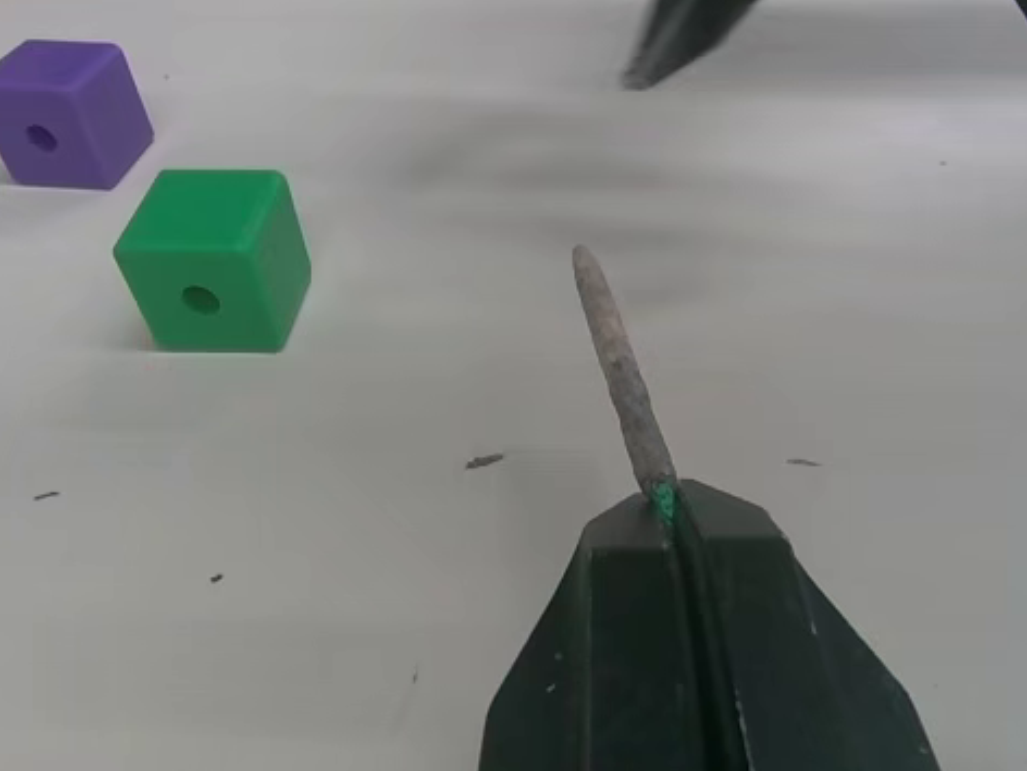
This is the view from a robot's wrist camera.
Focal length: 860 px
Can I get the width of the green block at pixel (209, 253)? (Unit: cm) Just the number. 4.0
Can I get the width of the purple block at pixel (59, 107)? (Unit: cm) Just the number. 3.8
Estimate the distance that separates the purple block at pixel (59, 107) and the green block at pixel (209, 253). (Unit: cm) Just the number. 8.7
The green block at pixel (209, 253) is how far from the camera? (Unit: cm) Just the number. 17.0
